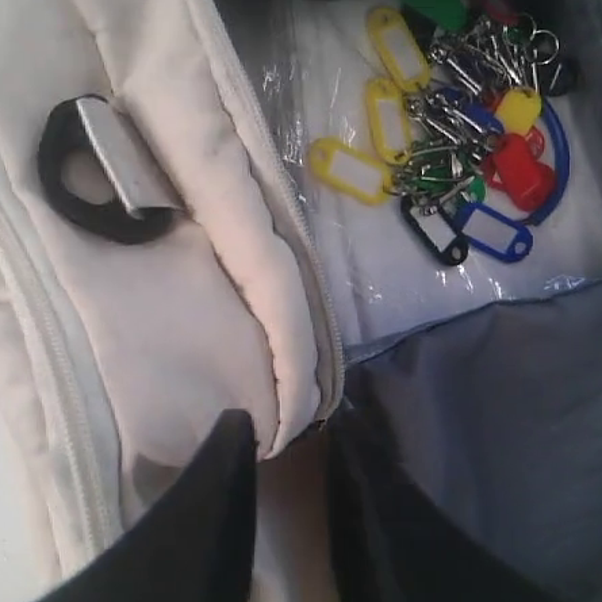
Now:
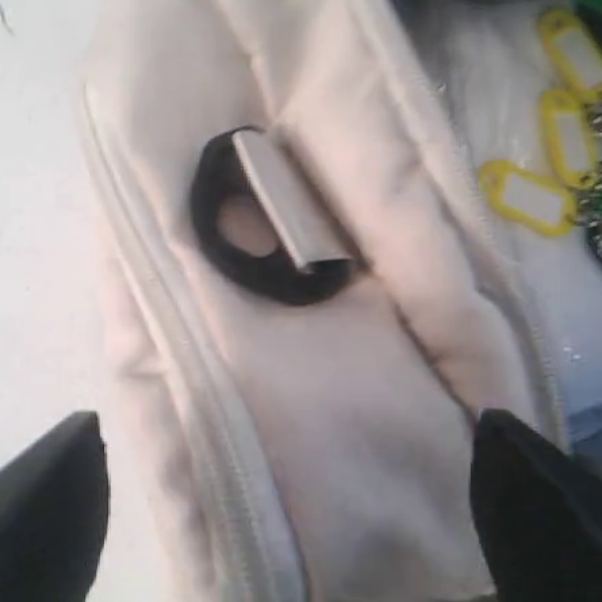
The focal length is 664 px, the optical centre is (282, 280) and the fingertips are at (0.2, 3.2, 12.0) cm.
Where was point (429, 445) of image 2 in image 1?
[229, 352]
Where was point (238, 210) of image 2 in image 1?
[80, 165]
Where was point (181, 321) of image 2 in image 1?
[25, 254]
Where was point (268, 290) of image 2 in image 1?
[103, 231]
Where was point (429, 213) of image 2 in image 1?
[238, 170]
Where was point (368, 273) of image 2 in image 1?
[190, 220]
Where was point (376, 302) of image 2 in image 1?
[195, 243]
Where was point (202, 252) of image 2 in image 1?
[46, 199]
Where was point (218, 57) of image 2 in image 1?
[65, 33]
